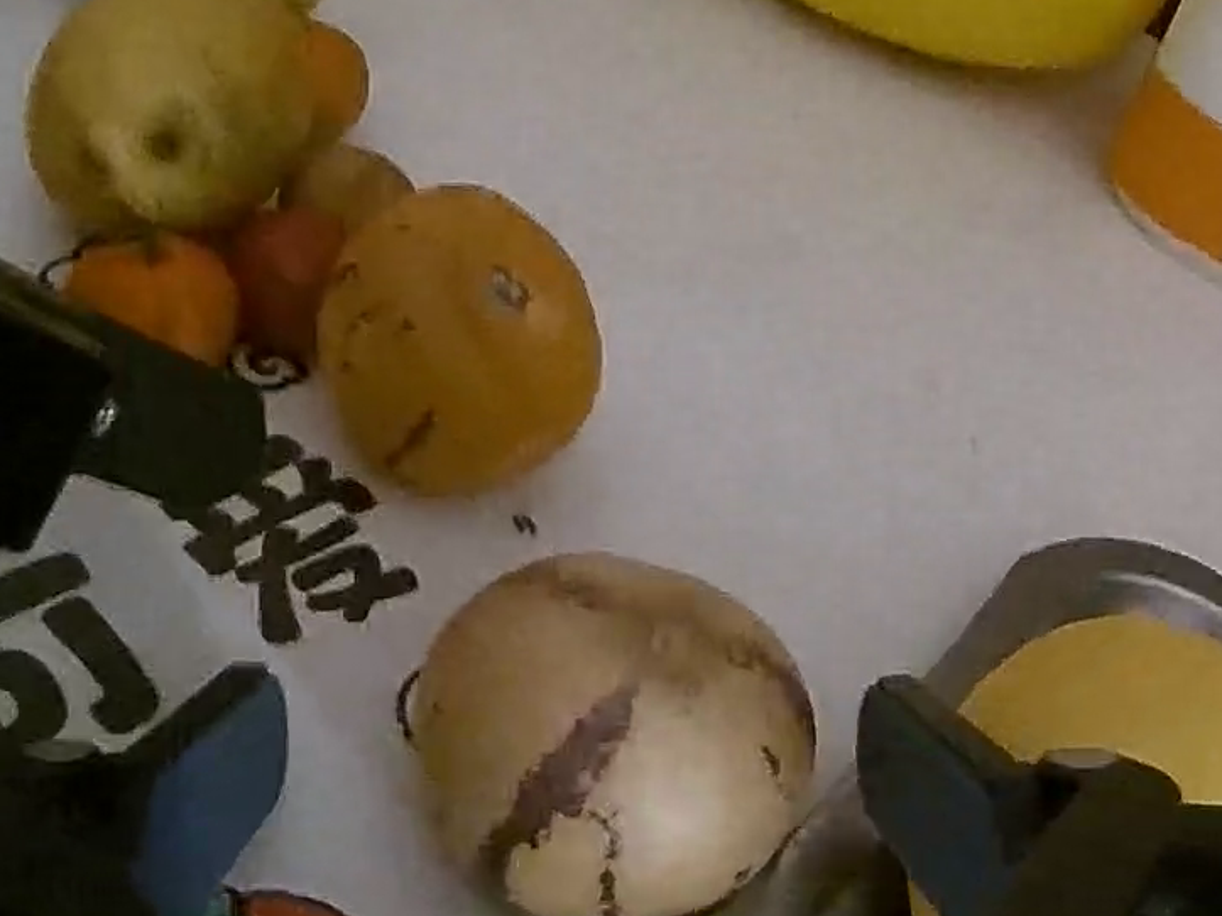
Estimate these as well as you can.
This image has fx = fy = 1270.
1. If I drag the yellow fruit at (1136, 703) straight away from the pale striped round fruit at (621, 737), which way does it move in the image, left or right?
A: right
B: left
A
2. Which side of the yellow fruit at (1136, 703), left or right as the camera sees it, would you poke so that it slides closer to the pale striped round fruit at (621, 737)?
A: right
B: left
A
